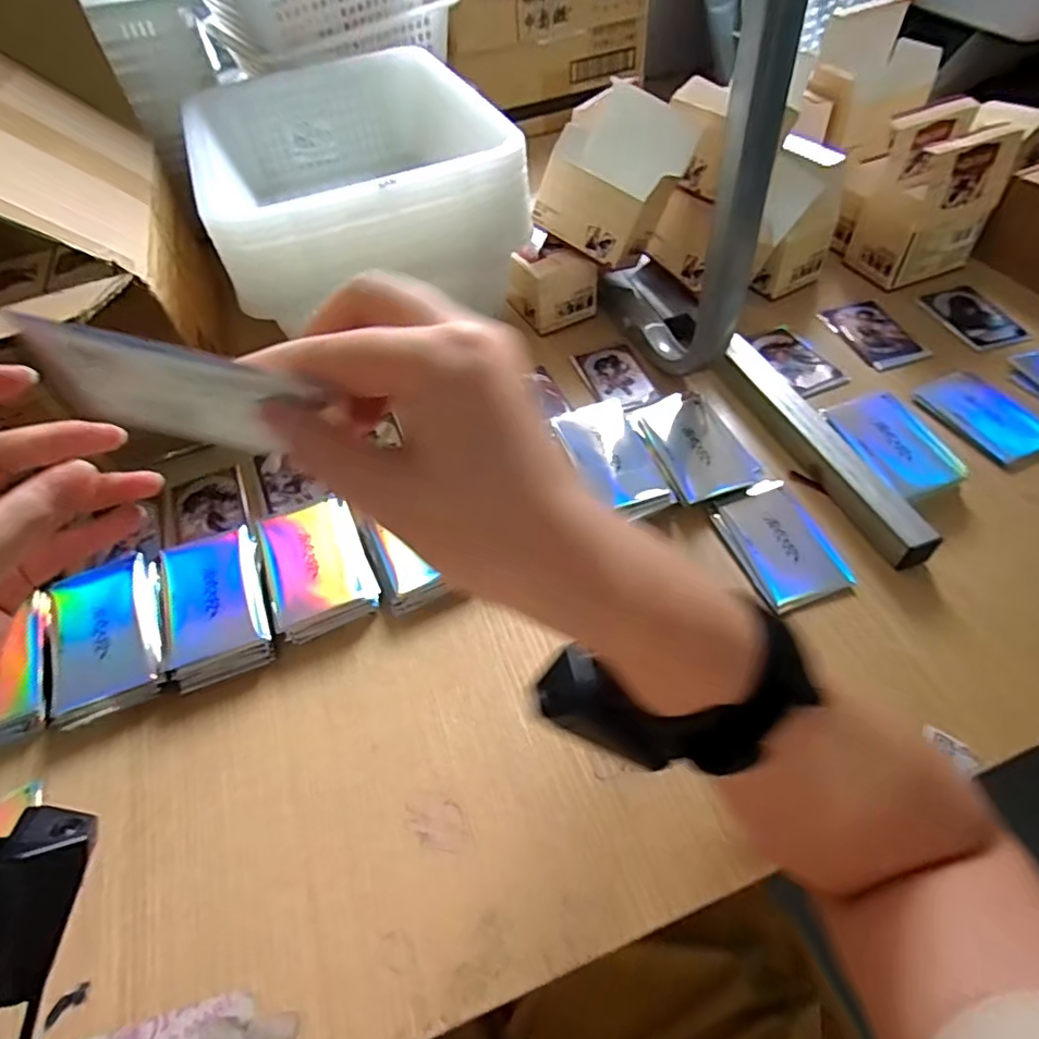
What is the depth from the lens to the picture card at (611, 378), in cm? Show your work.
Edges: (597, 350), (636, 409)
Real size across the line of sight ~ 6.5 cm
Size in the image = sqrt((636 - 597)**2 + (409 - 350)**2) = 71 px
Focal length ~ 610 px
Depth = focal length * real size / size in the image = 610 * 6.5 / 71 = 55.8 cm
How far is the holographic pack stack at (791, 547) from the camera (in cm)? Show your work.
Edges: (741, 493), (819, 602)
Real size across the line of sight ~ 9.6 cm
Size in the image = sqrt((819 - 741)**2 + (602 - 493)**2) = 134 px
Depth = focal length * real size / size in the image = 610 * 9.6 / 134 = 43.7 cm
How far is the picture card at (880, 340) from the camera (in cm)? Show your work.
Edges: (819, 314), (929, 355)
Real size across the line of sight ~ 11.1 cm
Size in the image = sqrt((929 - 819)**2 + (355 - 314)**2) = 117 px
Depth = focal length * real size / size in the image = 610 * 11.1 / 117 = 57.9 cm
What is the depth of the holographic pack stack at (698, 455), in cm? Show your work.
Edges: (669, 395), (728, 495)
Real size across the line of sight ~ 9.2 cm
Size in the image = sqrt((728 - 669)**2 + (495 - 395)**2) = 116 px
Depth = focal length * real size / size in the image = 610 * 9.2 / 116 = 48.4 cm
